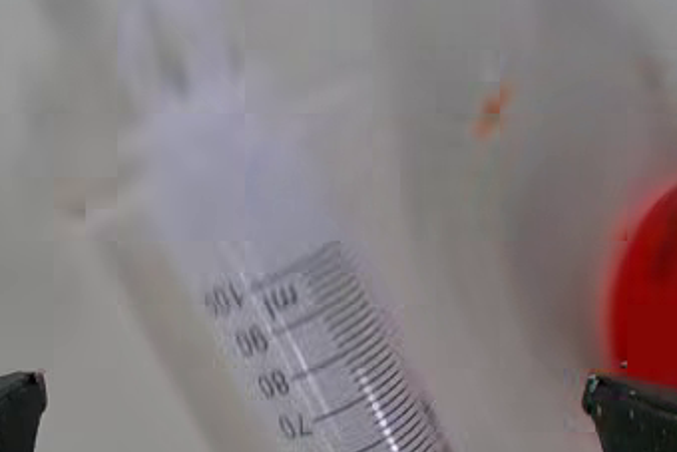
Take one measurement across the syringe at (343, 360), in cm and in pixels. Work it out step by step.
True span ≈ 3.3 cm
Endpoints: (253, 407), (393, 335)
Apparent span = sqrt((393 - 253)^2 + (407 - 335)^2) = 157 px
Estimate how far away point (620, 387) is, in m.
0.10
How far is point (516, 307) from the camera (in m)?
0.20
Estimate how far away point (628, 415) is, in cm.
9.4
